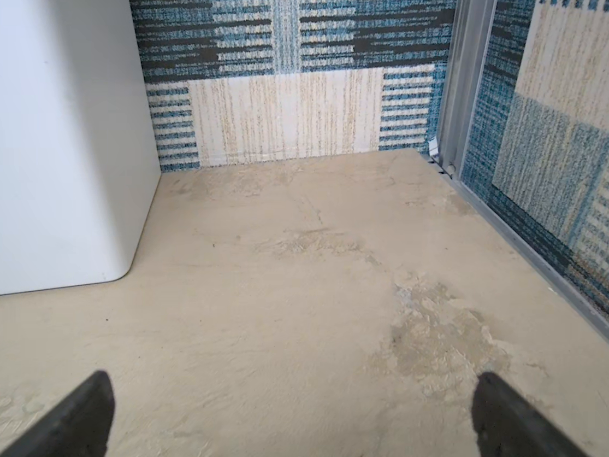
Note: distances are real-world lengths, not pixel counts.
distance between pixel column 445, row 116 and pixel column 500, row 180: 4.3in
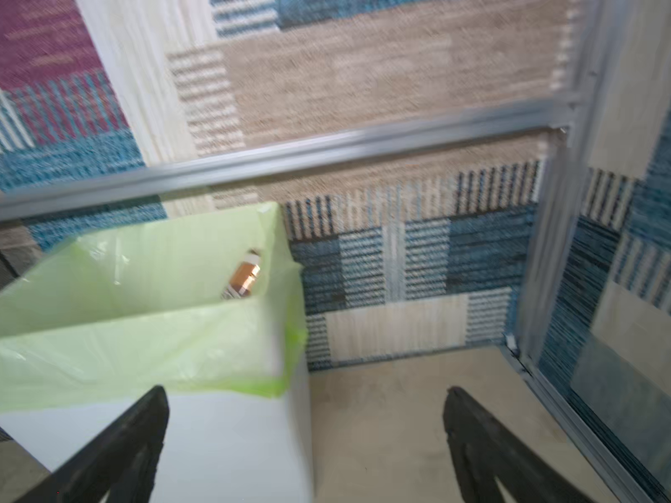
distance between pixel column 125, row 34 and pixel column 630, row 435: 30.2in
